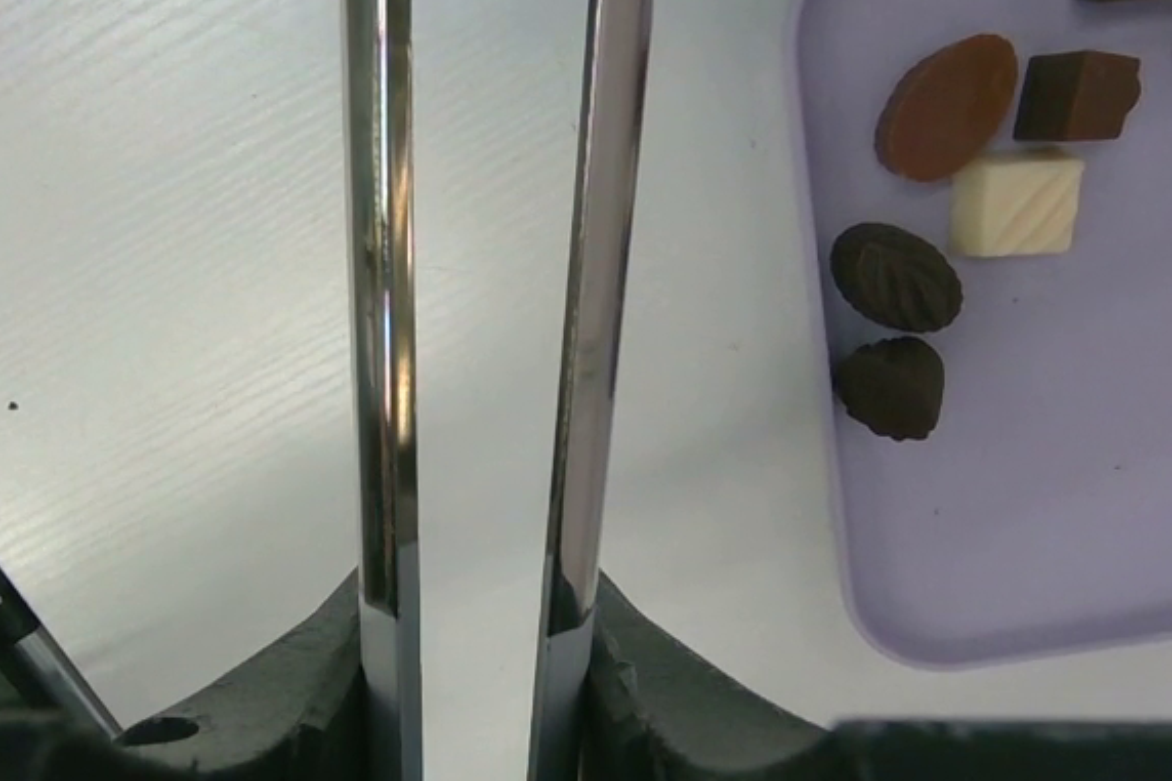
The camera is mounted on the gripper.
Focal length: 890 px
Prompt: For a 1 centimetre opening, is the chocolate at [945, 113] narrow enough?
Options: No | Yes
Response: No

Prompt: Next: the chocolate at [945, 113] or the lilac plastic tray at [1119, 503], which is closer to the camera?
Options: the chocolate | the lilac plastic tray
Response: the chocolate

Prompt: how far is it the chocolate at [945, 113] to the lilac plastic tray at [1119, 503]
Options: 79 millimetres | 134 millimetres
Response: 134 millimetres

